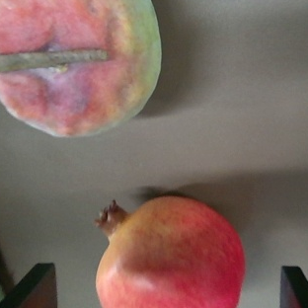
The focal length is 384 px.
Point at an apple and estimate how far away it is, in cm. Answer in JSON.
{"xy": [171, 283], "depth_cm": 16.8}
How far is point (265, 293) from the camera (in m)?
0.243
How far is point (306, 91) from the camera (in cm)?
19.2
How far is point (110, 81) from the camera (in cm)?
15.3
